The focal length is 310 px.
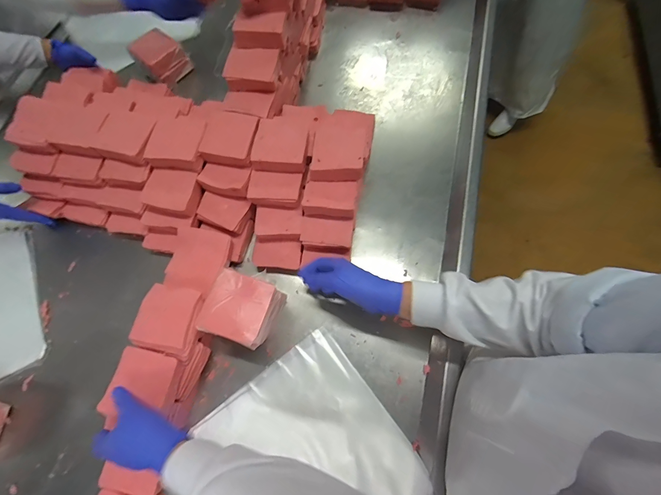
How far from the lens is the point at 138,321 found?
49.1cm

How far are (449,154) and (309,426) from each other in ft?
1.959

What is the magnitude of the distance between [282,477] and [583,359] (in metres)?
0.304

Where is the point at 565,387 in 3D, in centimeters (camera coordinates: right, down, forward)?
(19.0, 11.3, 25.2)

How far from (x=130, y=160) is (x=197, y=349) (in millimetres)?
362

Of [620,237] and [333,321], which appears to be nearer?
[333,321]

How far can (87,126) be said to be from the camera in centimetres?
58.6

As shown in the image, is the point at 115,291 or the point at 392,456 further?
the point at 115,291

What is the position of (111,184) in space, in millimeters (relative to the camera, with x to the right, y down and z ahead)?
(-412, -118, 585)

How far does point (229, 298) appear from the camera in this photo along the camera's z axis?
455 mm

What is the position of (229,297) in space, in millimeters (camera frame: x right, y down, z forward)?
(-148, 73, 455)

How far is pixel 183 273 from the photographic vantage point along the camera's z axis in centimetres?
52.1

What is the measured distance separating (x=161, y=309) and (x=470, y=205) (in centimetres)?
58.5

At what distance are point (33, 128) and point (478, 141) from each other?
874mm

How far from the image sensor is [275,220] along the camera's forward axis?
0.556 meters

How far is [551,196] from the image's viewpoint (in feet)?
5.710

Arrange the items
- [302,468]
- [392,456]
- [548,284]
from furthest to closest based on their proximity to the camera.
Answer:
[392,456]
[548,284]
[302,468]

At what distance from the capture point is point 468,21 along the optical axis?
78.6cm

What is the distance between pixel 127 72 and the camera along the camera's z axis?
75.0cm

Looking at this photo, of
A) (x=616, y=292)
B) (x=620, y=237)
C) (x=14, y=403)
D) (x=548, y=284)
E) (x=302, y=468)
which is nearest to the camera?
(x=616, y=292)

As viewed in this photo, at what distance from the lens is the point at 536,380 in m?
0.288

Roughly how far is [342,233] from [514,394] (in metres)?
0.340

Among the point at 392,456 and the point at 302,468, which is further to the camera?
the point at 392,456
